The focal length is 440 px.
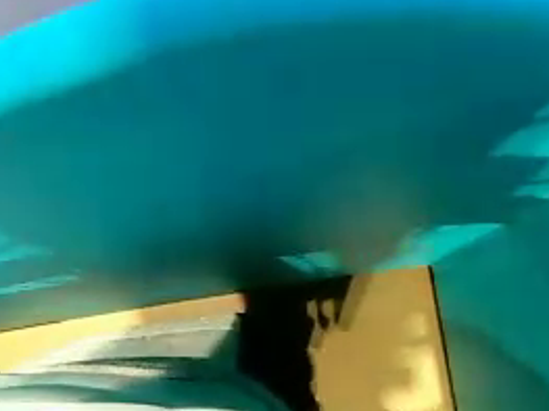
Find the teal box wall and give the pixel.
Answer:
(295, 119)

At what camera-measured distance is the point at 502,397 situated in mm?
101

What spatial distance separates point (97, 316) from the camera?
15.6 centimetres

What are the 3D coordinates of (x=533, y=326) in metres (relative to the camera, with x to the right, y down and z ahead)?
(0.058, 0.026, 0.084)

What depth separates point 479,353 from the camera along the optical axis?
4.57 inches

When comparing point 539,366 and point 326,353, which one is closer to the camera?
point 539,366

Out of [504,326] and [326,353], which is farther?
[326,353]

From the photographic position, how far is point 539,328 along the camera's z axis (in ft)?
0.27

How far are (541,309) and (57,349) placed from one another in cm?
17.1

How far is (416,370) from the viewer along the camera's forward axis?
14.6cm

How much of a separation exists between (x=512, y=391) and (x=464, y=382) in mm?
37

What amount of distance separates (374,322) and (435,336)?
0.02 m

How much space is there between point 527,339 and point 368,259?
0.188 ft

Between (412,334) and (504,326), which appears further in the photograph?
(412,334)

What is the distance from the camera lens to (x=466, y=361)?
0.419 feet

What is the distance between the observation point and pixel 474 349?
120mm

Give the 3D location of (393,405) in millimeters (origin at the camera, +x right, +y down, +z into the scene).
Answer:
(42, 72, 143)

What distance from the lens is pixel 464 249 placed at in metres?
0.12
